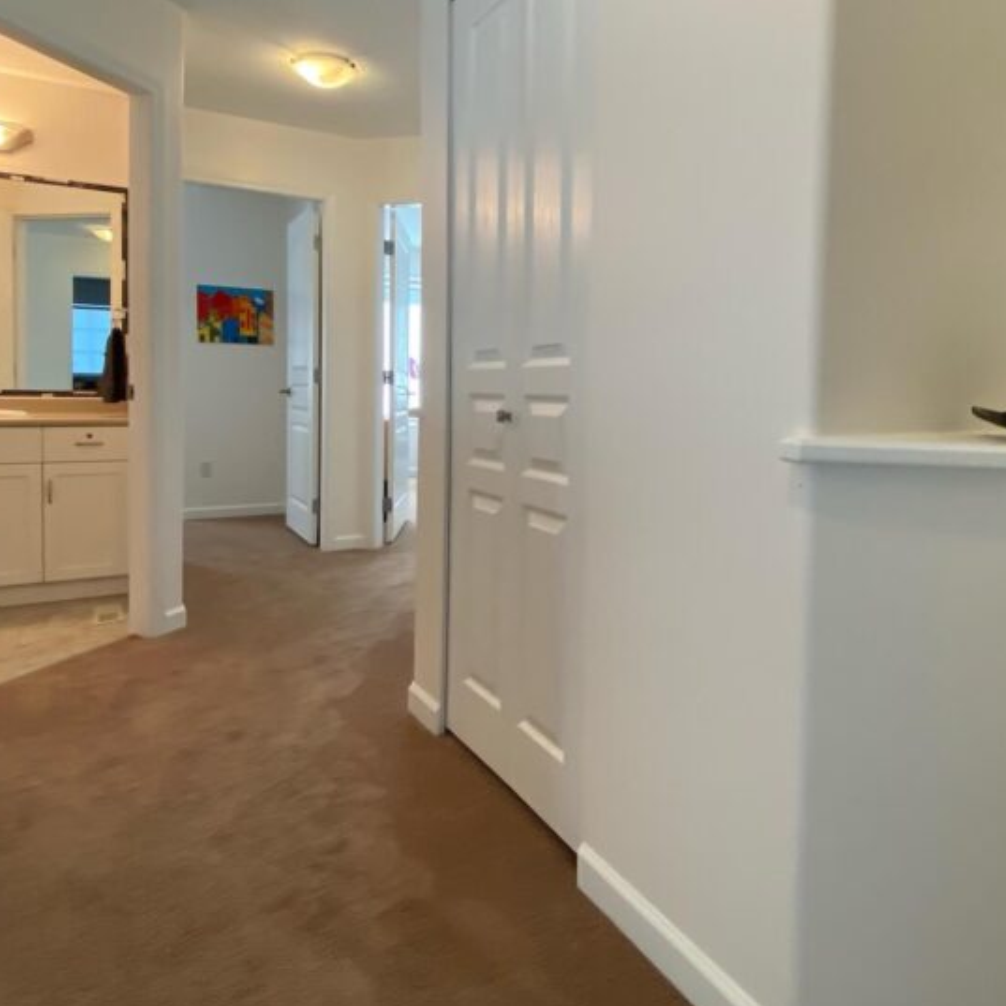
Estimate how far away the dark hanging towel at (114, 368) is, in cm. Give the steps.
Endpoints: (116, 323), (116, 403)
Real size ≈ 39.4 cm
Size in pixels = 403 − 323 = 80 px
Focal length ≈ 830 px
Depth = focal length × real size ÷ size in pixels = 830 × 39.4 ÷ 80 = 408.8 cm
